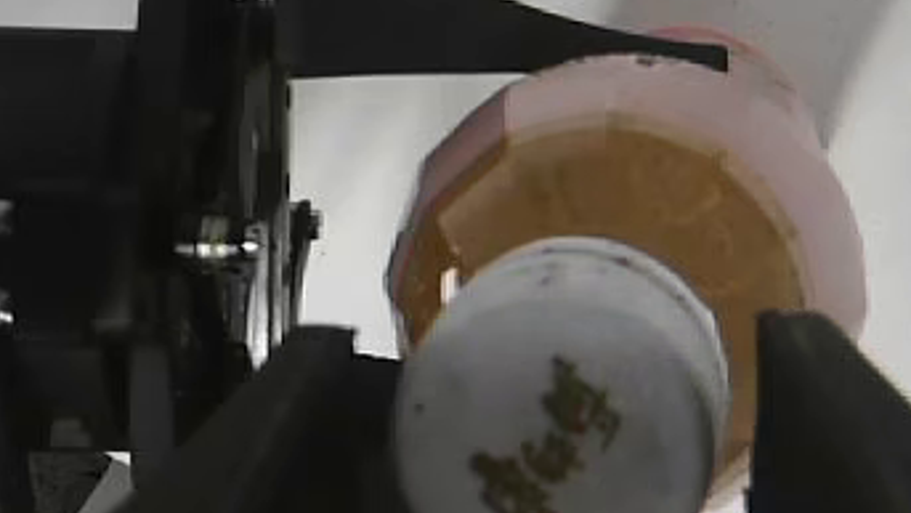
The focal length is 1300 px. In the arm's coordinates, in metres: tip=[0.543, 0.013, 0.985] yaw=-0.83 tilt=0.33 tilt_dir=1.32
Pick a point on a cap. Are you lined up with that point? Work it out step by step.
Cap: pixel (559, 418)
Where the gripper would land: (556, 416)
Gap right in the image ≈ 0.001 m
Gap up in the image ≈ 0.001 m
Image right, in the arm's axes = (cos(yaw), sin(yaw)) = (cos(-0.83), sin(-0.83)) = (0.675, -0.738)
Image up, in the arm's axes = (-sin(yaw), cos(yaw)) = (0.738, 0.675)
Move = gap right × image right + gap up × image up = 0.001 × (0.675, -0.738) + 0.001 × (0.738, 0.675) = (0.001, 0.000) m
Target = tip + move = (0.543, 0.013) + (0.001, 0.000) = (0.544, 0.013) m
Distance to move = √(0.001² + 0.000²) = 0.001 m
Lined up (within 0.02 m)? 0.001 < 0.02, so yes
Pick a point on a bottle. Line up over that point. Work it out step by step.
Bottle: pixel (543, 330)
Where the gripper would land: (556, 416)
Gap right in the image ≈ 0.000 m
Gap up in the image ≈ 0.010 m
Image right, in the arm's axes = (cos(yaw), sin(yaw)) = (cos(-0.83), sin(-0.83)) = (0.675, -0.738)
Image up, in the arm's axes = (-sin(yaw), cos(yaw)) = (0.738, 0.675)
Move = gap right × image right + gap up × image up = 0.000 × (0.675, -0.738) + 0.010 × (0.738, 0.675) = (0.007, 0.007) m
Target = tip + move = (0.543, 0.013) + (0.007, 0.007) = (0.550, 0.020) m
Distance to move = √(0.007² + 0.007²) = 0.010 m
Lined up to begin with (within 0.02 m)? 0.010 < 0.02, so yes
